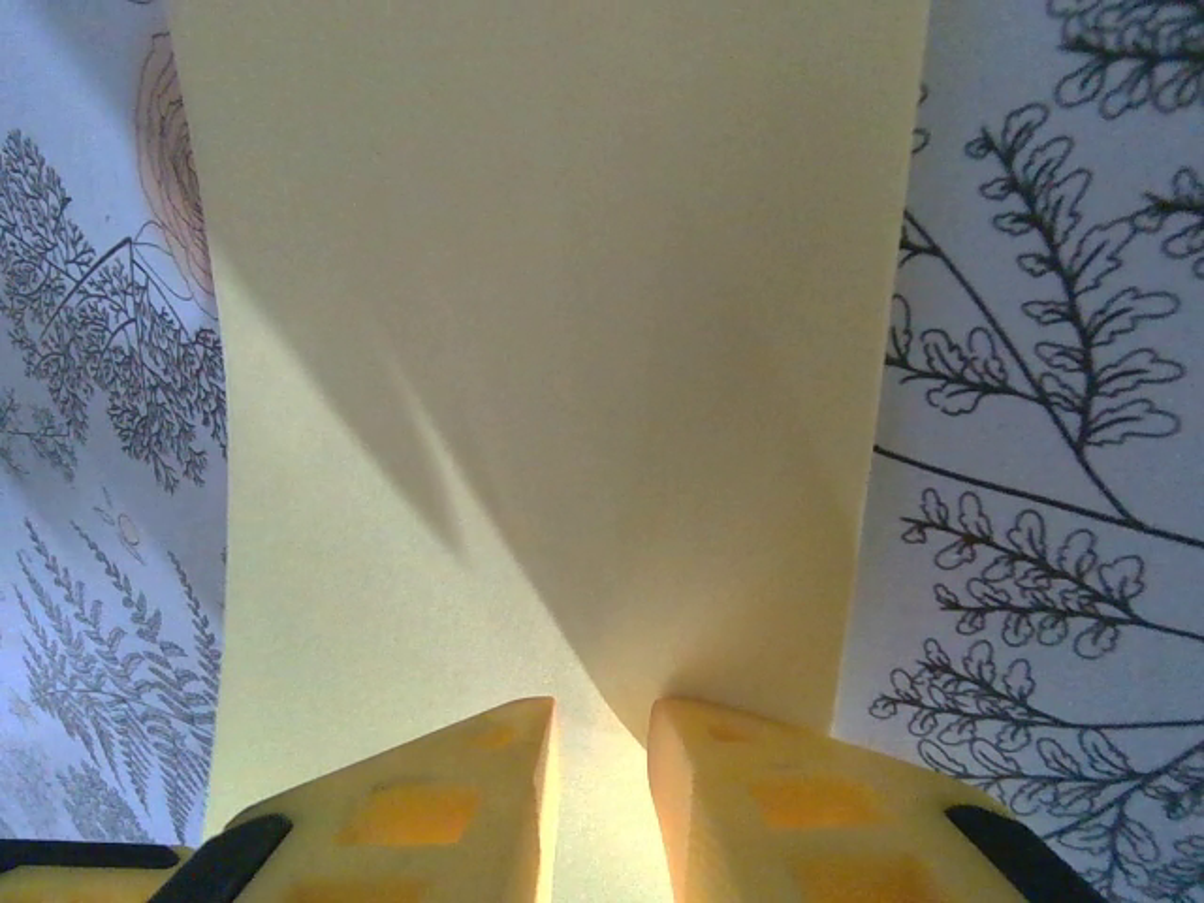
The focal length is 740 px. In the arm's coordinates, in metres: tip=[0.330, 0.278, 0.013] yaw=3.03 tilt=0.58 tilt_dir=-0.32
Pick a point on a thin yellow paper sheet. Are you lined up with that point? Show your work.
Thin yellow paper sheet: at (554, 254)
Where the gripper would land: (618, 728)
Gap right in the image ≈ -0.007 m
Gap up in the image ≈ 0.059 m
Image right, in the arm's axes = (cos(yaw), sin(yaw)) = (cos(3.03), sin(3.03)) = (-0.994, 0.111)
Image up, in the arm's axes = (-sin(yaw), cos(yaw)) = (-0.111, -0.994)
Move = gap right * image right + gap up * image up = -0.007 * (-0.994, 0.111) + 0.059 * (-0.111, -0.994) = (0.000, -0.059) m
New position = tip + move = (0.330, 0.278) + (0.000, -0.059) = (0.330, 0.219) m
Distance to move = sqrt(0.000^2 + (-0.059)^2) = 0.059 m
Lined up (within 0.02 m)? 0.059 >= 0.02, so no
